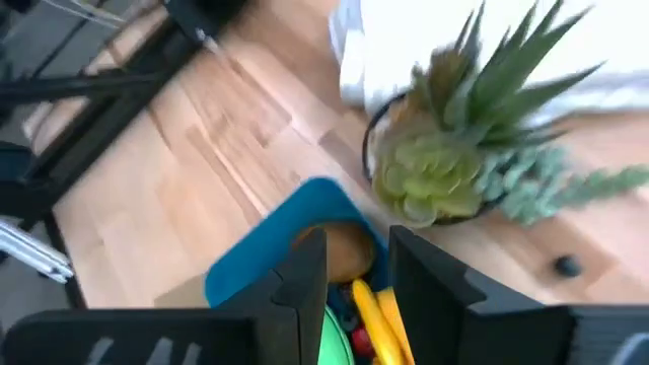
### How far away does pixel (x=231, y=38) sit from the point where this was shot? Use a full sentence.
The distance between the camera and pixel (x=231, y=38) comes out to 16.1 inches.

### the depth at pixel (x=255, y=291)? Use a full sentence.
The depth at pixel (x=255, y=291) is 2.5 inches.

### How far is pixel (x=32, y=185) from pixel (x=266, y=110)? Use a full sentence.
The distance separating pixel (x=32, y=185) and pixel (x=266, y=110) is roughly 13.3 inches.

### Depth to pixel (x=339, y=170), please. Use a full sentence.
Pixel (x=339, y=170) has a depth from the camera of 12.0 inches.

